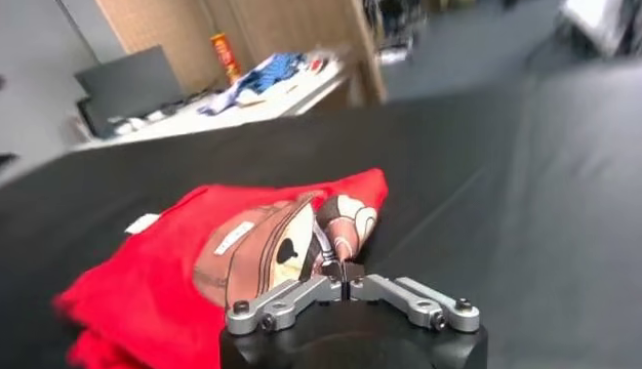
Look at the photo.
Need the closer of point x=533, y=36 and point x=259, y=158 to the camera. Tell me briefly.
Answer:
Point x=259, y=158 is the nearer one.
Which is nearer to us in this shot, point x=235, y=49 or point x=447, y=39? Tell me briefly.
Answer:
Should be point x=235, y=49.
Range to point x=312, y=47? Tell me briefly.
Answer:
About 4.8 ft.
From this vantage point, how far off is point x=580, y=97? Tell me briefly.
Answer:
Roughly 1.2 ft from the viewpoint.
